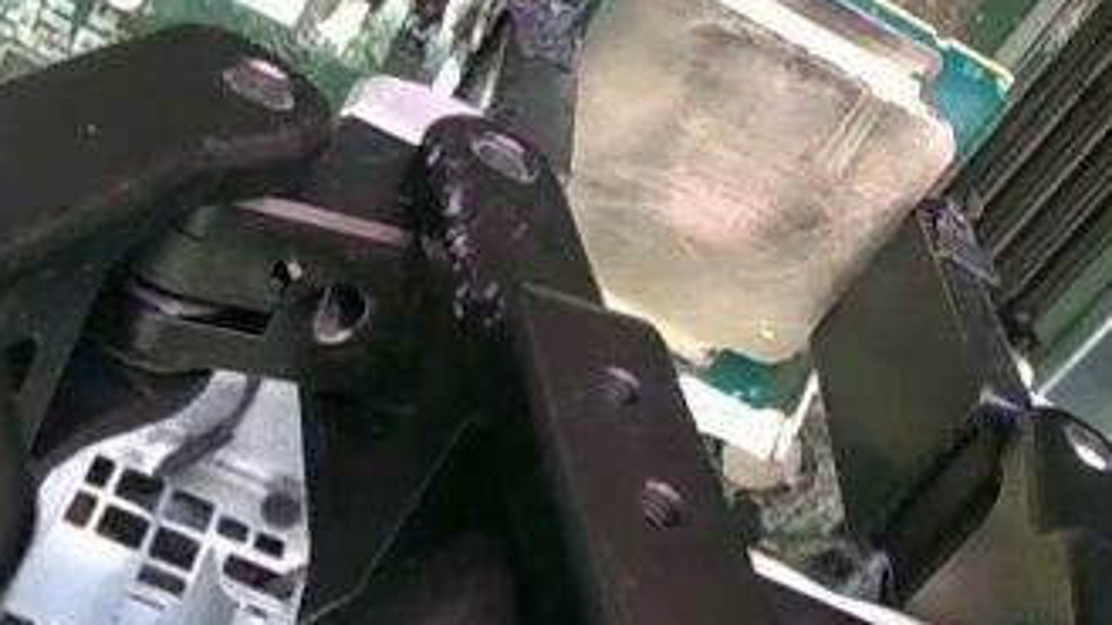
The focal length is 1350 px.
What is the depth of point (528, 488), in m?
0.079
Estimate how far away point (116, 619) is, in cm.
29.8
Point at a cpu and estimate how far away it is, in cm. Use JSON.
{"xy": [748, 157], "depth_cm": 14.6}
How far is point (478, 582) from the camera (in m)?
0.076
